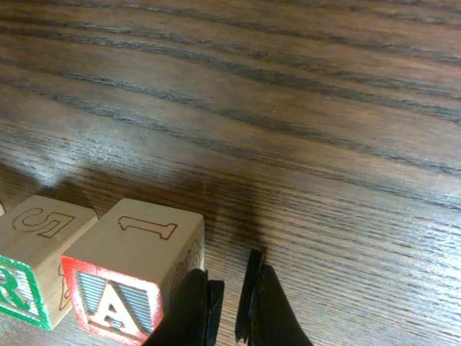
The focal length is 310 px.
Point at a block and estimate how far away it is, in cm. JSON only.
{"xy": [130, 260], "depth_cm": 8.3}
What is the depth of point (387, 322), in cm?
9.4
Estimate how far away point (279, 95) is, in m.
0.076
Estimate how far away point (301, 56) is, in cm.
7.1
